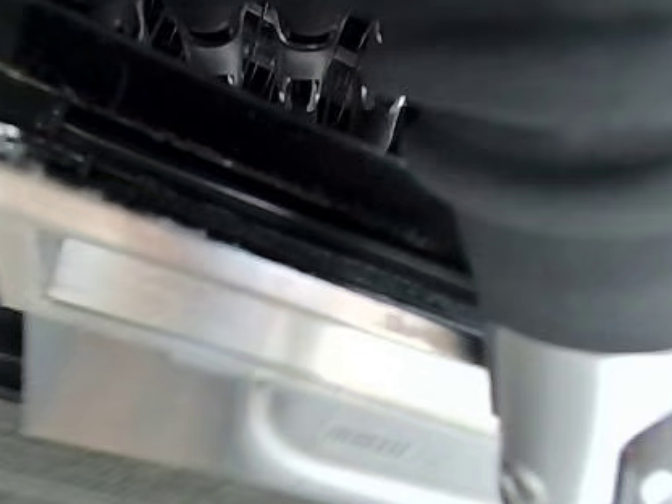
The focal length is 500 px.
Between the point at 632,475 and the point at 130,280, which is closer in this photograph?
the point at 632,475

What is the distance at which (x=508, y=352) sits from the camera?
9.2 cm

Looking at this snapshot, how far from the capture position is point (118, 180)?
9.8 centimetres

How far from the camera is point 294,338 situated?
12.9 centimetres

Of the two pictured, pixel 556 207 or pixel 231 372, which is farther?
pixel 231 372

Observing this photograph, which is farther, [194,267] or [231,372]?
[231,372]

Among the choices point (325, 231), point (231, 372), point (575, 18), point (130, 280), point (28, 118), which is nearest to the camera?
point (575, 18)

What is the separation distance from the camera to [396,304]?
116mm

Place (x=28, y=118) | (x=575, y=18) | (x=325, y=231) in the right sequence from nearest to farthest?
(x=575, y=18), (x=28, y=118), (x=325, y=231)

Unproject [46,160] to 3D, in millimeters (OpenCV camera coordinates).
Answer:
(-56, -18, 93)

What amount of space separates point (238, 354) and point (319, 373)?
0.141 feet

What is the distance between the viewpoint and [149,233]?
0.331 feet

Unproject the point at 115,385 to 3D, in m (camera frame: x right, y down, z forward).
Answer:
(-0.103, 0.063, 0.228)

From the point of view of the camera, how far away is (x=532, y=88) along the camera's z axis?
0.187 ft

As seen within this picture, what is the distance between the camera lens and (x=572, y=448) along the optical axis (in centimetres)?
9.7

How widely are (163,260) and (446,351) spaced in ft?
0.234

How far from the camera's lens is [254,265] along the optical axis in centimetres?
10.9

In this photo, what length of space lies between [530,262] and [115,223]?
7.6cm

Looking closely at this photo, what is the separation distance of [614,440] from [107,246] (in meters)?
0.102

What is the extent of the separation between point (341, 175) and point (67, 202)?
0.056 metres

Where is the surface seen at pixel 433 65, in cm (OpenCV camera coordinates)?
(1.2, -2.2, 6.2)

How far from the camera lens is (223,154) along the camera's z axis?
0.344 feet

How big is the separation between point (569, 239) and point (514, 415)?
46 mm
